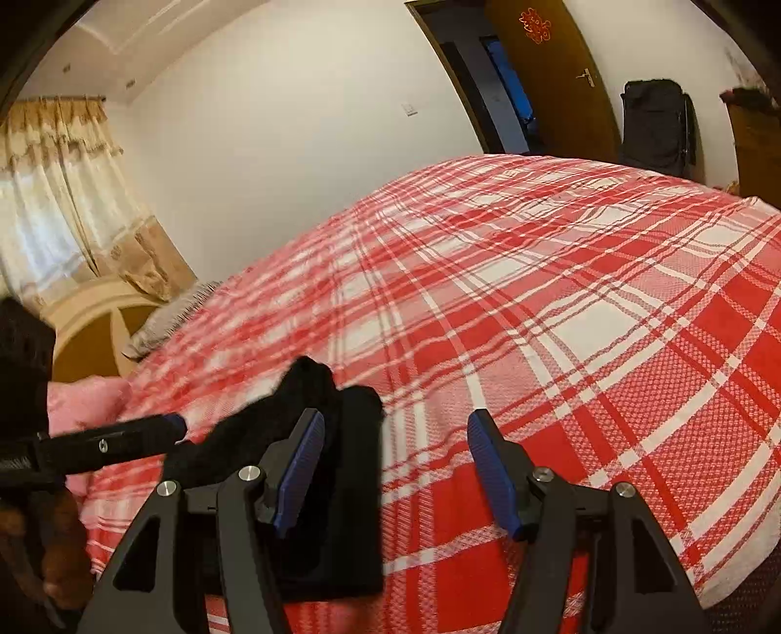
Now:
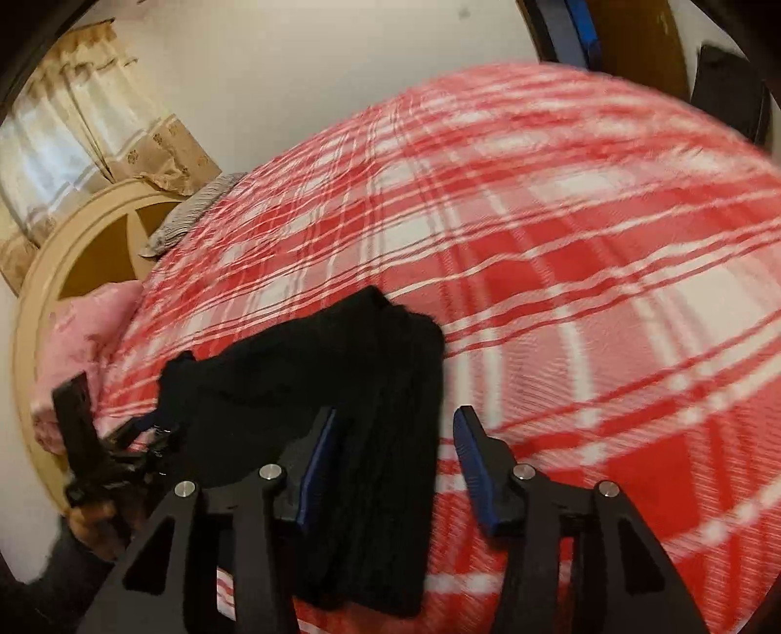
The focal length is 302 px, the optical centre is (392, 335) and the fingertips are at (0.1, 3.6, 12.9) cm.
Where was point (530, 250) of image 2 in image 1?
[450, 331]
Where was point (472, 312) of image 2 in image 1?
[407, 382]
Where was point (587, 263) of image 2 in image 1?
[490, 332]
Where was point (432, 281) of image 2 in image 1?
[379, 367]
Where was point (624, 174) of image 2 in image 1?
[535, 252]
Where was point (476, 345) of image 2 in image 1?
[408, 403]
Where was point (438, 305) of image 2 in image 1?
[383, 383]
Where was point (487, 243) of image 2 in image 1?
[420, 333]
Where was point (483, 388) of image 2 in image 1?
[414, 429]
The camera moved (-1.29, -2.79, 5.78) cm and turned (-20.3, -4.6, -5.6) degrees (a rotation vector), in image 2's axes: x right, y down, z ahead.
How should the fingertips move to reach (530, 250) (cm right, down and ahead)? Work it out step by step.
Match in image 1: (450, 331)
Lens distortion: too large to triangulate
Depth ~ 16.2 cm
Right of the camera ~ 8.2 cm
Down from the camera ~ -5.1 cm
From the fingertips = (right, down, depth) - fingertips = (8.2, -5.1, 16.2) - (0.1, 3.6, 12.9) = (8.1, -8.7, 3.3) cm
Between the fingers? no
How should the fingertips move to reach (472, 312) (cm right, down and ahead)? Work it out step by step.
Match in image 1: (407, 382)
Lens distortion: small
Without the rotation = (407, 382) rotated by (20.3, 4.6, 5.6) degrees = (432, 276)
Shift in x = 432 - 472 = -40 px
Pixels from centre = 432 - 392 = 40 px
Depth = (focal length * move right - pixels from centre * move ahead) / shift = (302 * (-1.29) - 40 * 5.78) / (-40) = (-389.58 - 231.2) / (-40) = -620.78 / (-40) = 15.5 cm
Right of the camera = (x - centre x) * depth / focal length = (472 - 392) * 15.5 / 302 = 4.1 cm
Down from the camera = (y - centre y) * depth / focal length = (312 - 335) * 15.5 / 302 = -1.2 cm
From the fingertips = (right, down, depth) - fingertips = (4.1, -1.2, 15.5) - (0.1, 3.6, 12.9) = (4.0, -4.8, 2.6) cm
Between the fingers? no
